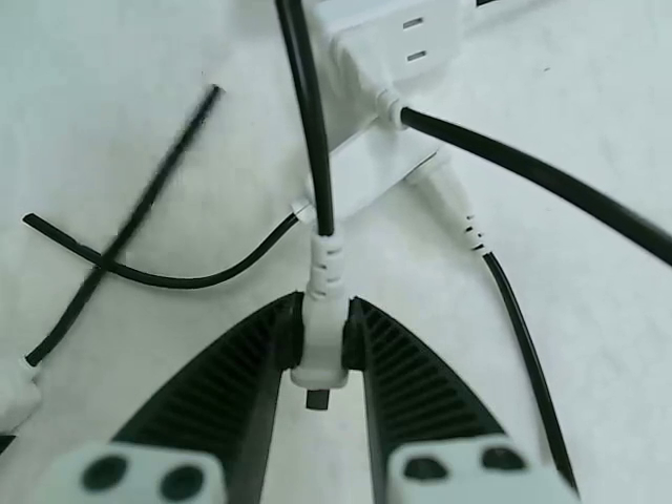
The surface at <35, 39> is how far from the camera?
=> 8.2 in
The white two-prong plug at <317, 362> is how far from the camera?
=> 5.1 in
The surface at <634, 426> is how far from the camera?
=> 6.1 in
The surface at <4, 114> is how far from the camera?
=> 8.0 in
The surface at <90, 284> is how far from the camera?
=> 7.3 in
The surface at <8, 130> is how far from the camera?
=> 8.0 in
